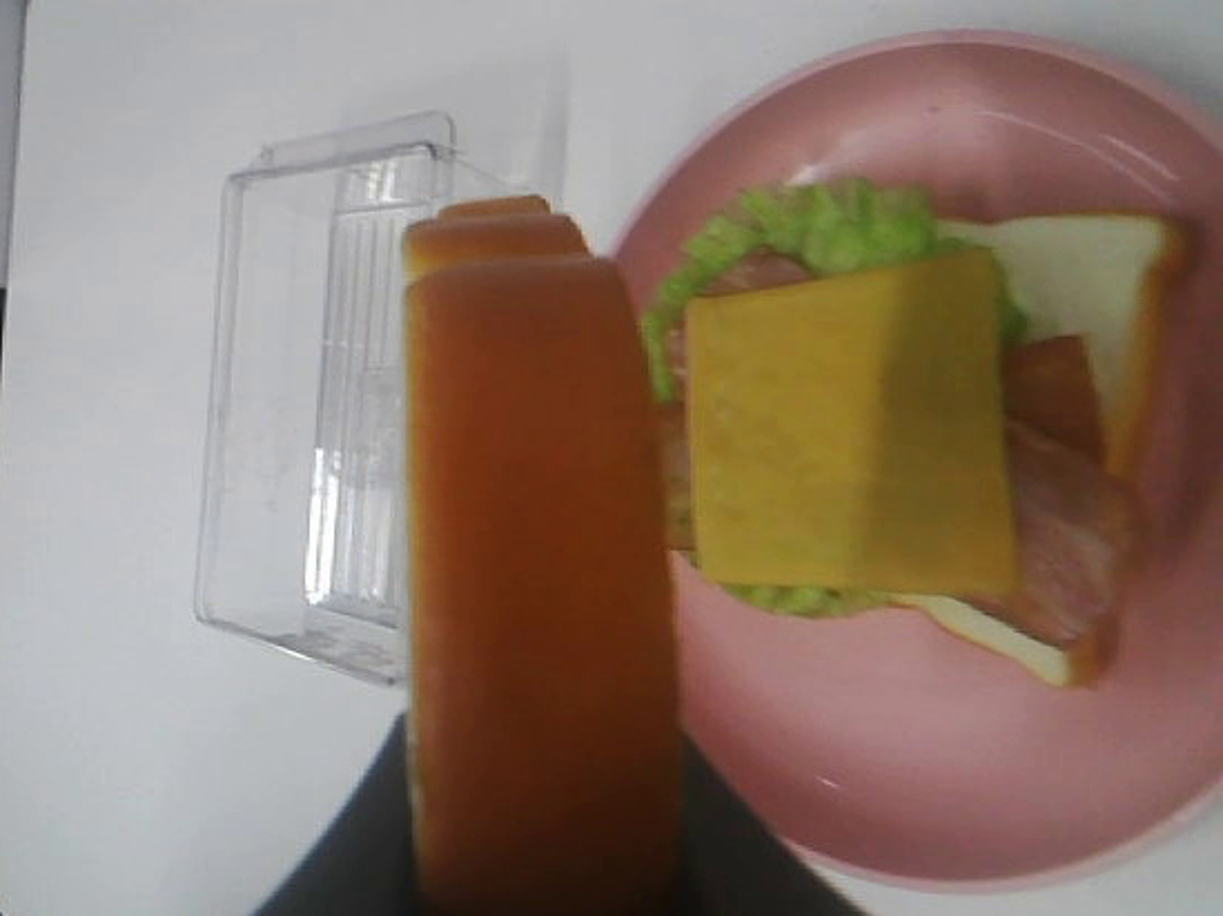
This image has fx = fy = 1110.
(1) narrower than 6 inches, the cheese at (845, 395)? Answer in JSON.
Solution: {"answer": true}
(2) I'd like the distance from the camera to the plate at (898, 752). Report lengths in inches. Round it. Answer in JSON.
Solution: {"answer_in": 12}
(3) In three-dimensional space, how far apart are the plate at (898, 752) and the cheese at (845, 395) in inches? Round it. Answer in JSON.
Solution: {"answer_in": 4}
